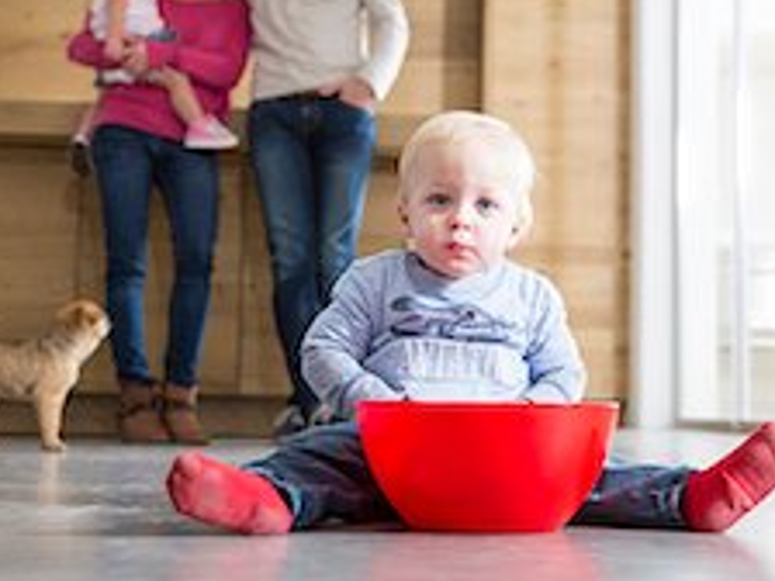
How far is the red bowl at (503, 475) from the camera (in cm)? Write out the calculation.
Edge pixels: (357, 431), (615, 431)
Physical span ≈ 21.1 cm
Span in pixels = 615 - 357 = 258 px
Focal length ≈ 1570 px
Depth = focal length · physical span / span in pixels = 1570 · 21.1 / 258 = 128.4 cm
